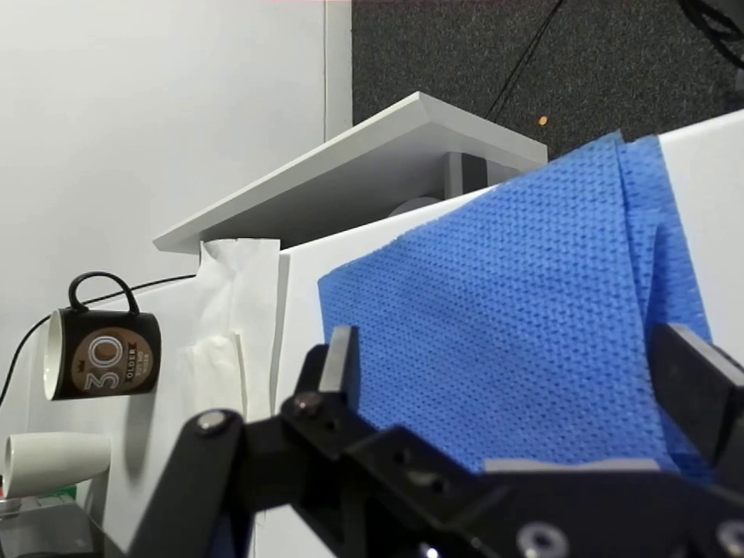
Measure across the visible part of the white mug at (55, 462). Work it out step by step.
True span ≈ 6.4 cm
Endpoints: (53, 432), (58, 488)
Span in pixels = √((58 − 53)² + (488 − 432)²) = 56 px
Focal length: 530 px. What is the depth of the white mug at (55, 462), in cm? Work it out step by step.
Distance = focal length × true span / span in pixels = 530 × 6.4 / 56 = 60.6 cm
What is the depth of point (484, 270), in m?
0.21
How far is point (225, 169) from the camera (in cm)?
157.8
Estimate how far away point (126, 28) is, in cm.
143.0
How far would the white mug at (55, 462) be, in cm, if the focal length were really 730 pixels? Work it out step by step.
Distance = focal length × true span / span in pixels = 730 × 6.4 / 56 = 83.4 cm
